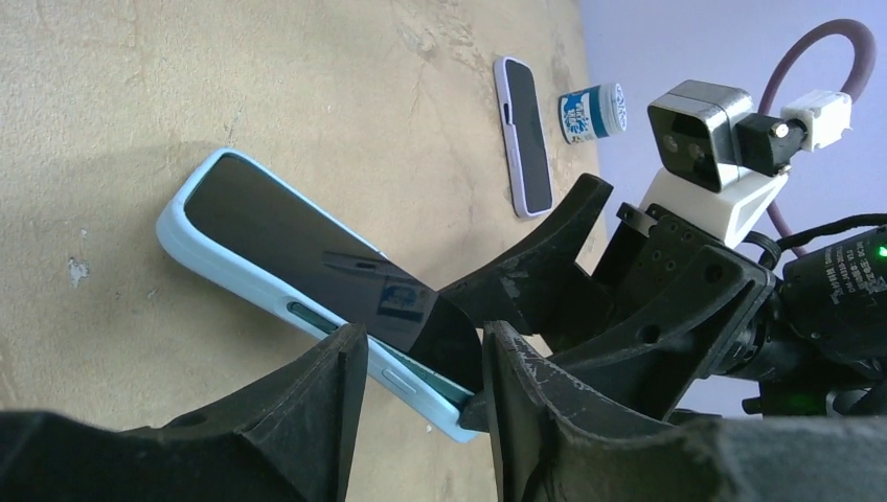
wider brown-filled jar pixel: Not in view.
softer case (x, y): column 179, row 223
